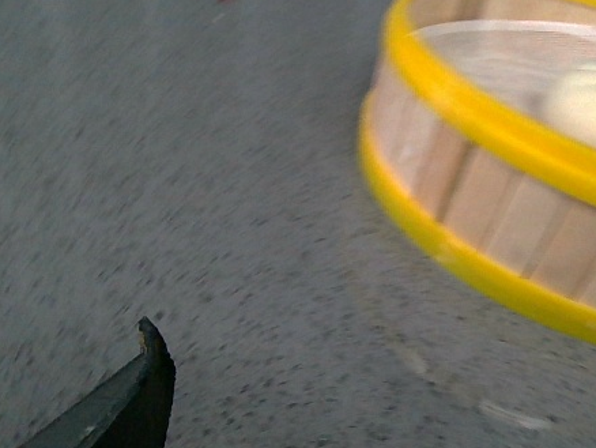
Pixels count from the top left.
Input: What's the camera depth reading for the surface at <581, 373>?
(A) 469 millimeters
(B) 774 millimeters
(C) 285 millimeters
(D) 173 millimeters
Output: (D)
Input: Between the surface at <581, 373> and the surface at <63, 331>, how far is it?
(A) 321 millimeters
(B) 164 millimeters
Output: (B)
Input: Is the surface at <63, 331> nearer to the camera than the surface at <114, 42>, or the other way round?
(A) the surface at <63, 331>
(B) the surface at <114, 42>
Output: (A)
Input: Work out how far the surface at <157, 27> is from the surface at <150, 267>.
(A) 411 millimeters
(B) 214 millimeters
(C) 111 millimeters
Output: (B)
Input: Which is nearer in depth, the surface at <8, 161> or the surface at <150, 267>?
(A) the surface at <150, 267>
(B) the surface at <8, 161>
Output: (A)
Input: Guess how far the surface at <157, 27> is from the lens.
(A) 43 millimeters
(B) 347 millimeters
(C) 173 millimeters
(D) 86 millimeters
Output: (B)
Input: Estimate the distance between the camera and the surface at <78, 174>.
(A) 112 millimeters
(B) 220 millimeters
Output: (B)
